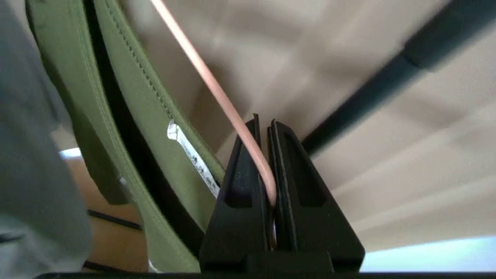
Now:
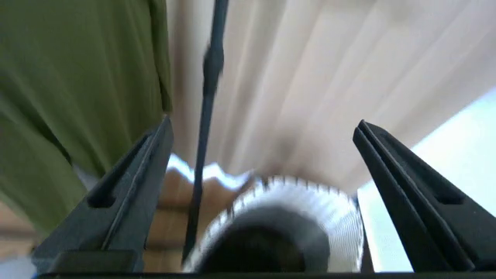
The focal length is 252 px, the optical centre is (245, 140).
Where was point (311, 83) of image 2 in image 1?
[336, 167]
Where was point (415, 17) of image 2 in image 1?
[471, 148]
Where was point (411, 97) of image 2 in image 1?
[433, 205]
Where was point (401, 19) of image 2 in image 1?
[455, 146]
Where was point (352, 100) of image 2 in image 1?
[371, 190]
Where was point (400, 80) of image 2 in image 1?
[428, 190]
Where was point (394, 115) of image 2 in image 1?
[409, 212]
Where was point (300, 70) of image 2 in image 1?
[329, 156]
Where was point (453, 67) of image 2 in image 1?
[489, 196]
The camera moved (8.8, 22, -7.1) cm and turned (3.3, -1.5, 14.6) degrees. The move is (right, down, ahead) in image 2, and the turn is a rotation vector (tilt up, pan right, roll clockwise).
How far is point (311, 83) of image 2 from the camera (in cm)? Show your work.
Same point in image 1: (336, 167)
Lens distortion: small
With the camera's turn undone = (336, 167) rotated by (-3.3, 1.5, -14.6) degrees = (350, 157)
Shift in y = 157 − 83 = 74 px
Pixels from centre = 157 − 140 = 17 px
Depth = (focal length × move down − pixels from centre × move ahead) / shift = (252 × 22 − 17 × (-7.1)) / 74 = (5544 − (-120.7)) / 74 = 5664.7 / 74 = 76.5 cm
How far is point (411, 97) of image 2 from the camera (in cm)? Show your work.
Same point in image 1: (433, 205)
Lens distortion: small
With the camera's turn undone = (433, 205) rotated by (-3.3, 1.5, -14.6) degrees = (458, 170)
Shift in y = 170 − 97 = 73 px
Pixels from centre = 170 − 140 = 30 px
Depth = (focal length × move down − pixels from centre × move ahead) / shift = (252 × 22 − 30 × (-7.1)) / 73 = (5544 − (-213)) / 73 = 5757 / 73 = 78.9 cm
